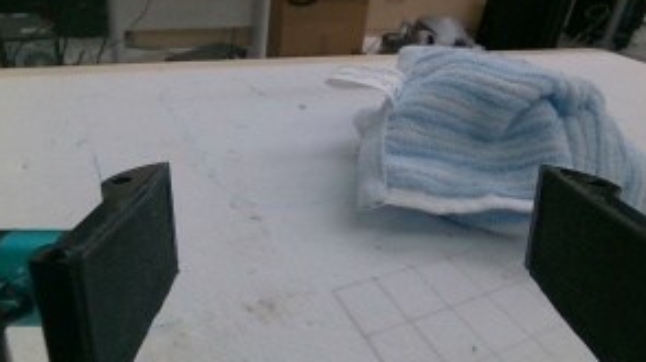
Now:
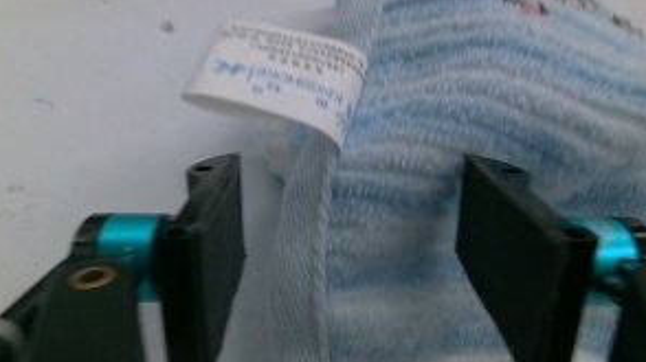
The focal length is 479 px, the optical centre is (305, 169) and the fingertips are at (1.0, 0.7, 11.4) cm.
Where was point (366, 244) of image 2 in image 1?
[403, 135]
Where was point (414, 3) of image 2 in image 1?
[428, 58]
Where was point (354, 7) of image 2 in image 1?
[401, 63]
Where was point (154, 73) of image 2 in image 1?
[295, 122]
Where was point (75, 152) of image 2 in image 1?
[258, 143]
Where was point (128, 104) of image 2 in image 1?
[282, 131]
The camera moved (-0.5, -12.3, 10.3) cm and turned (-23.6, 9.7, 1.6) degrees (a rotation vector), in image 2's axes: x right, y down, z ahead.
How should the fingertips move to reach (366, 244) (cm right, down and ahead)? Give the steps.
Same point in image 1: (403, 135)
Lens distortion: small
Corrected for the turn = (403, 135) rotated by (23.6, -9.7, -1.6) degrees = (322, -81)
Disparity in y = -81 − 244 = -325 px
Pixels from centre = -81 − 169 = -250 px
Depth = (focal length × move down − pixels from centre × move ahead) / disparity = (479 × (-12.3) − (-250) × 10.3) / (-325) = (-5891.7 − (-2575)) / (-325) = -3316.7 / (-325) = 10.2 cm
Right of the camera = (x − centre x) × depth / focal length = (366 − 305) × 10.2 / 479 = 1.3 cm
Down from the camera = (y − centre y) × depth / focal length = (244 − 169) × 10.2 / 479 = 1.6 cm
Offset = (right, down, depth) − fingertips = (1.3, 1.6, 10.2) − (1.0, 0.7, 11.4) = (0.3, 0.9, -1.2) cm
Between the fingers? yes
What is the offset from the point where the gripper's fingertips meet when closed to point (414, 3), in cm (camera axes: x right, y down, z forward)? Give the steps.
Same point in image 1: (428, 58)
Lens distortion: small
Corrected for the turn = (428, 58) rotated by (23.6, -9.7, -1.6) degrees = (353, -183)
Disparity in y = -183 − 3 = -186 px
Pixels from centre = -183 − 169 = -352 px
Depth = (focal length × move down − pixels from centre × move ahead) / disparity = (479 × (-12.3) − (-352) × 10.3) / (-186) = (-5891.7 − (-3625.6)) / (-186) = -2266.1 / (-186) = 12.2 cm
Right of the camera = (x − centre x) × depth / focal length = (414 − 305) × 12.2 / 479 = 2.8 cm
Down from the camera = (y − centre y) × depth / focal length = (3 − 169) × 12.2 / 479 = -4.2 cm
Offset = (right, down, depth) − fingertips = (2.8, -4.2, 12.2) − (1.0, 0.7, 11.4) = (1.8, -4.9, 0.8) cm
Between the fingers? no
